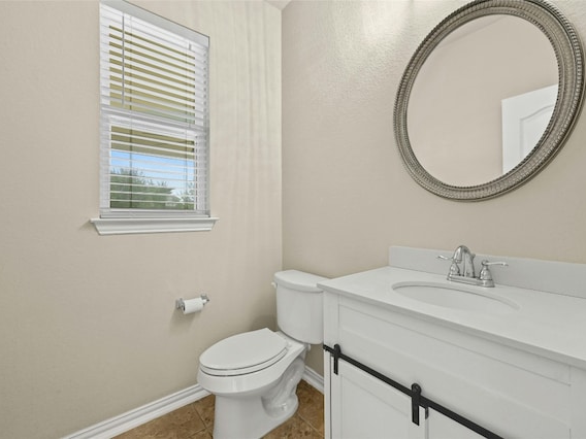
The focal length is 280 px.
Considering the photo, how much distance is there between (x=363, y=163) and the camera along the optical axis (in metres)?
1.51

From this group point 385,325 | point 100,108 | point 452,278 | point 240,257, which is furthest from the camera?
point 240,257

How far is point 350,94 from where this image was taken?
156 cm

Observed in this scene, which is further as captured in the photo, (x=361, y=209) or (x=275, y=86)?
(x=275, y=86)

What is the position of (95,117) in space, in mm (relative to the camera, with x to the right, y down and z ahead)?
(-955, -492, 1377)

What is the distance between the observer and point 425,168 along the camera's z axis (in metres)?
1.24

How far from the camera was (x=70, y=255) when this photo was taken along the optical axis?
1320 mm

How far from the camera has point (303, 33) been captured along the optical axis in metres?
1.87

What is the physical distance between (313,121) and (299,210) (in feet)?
1.90

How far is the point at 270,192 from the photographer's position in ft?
6.59

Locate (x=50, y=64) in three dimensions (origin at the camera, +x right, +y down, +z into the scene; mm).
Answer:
(-1078, -690, 1265)

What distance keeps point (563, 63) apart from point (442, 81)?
0.38 meters

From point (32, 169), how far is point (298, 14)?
178cm

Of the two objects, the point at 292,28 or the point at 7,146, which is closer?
the point at 7,146

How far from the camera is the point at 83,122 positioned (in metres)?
1.34

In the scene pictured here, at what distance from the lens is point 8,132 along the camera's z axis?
46.4 inches

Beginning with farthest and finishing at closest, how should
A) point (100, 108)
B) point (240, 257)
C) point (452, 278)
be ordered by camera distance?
point (240, 257)
point (100, 108)
point (452, 278)

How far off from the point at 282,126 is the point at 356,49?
0.71 meters

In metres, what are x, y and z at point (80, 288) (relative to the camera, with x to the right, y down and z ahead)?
(-1.00, 0.32, 1.35)

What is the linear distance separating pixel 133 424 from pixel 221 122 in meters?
1.74

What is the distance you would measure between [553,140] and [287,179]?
1.41 m

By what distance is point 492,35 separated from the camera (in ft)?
3.44

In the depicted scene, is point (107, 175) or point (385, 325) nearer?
point (385, 325)
